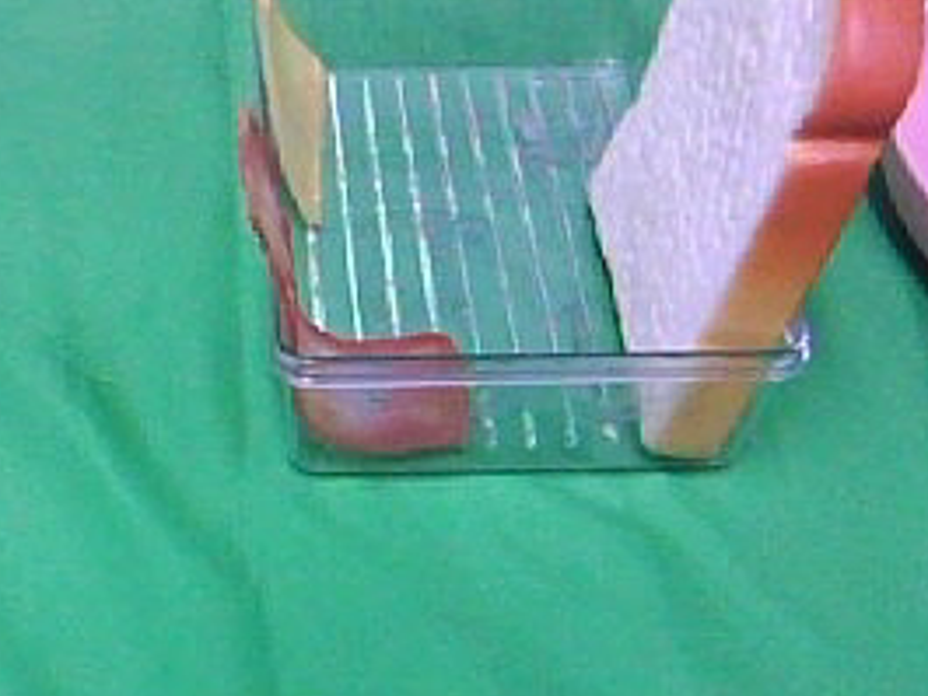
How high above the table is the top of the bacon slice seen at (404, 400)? 41 millimeters
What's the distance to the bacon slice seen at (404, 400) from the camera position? 440 millimeters
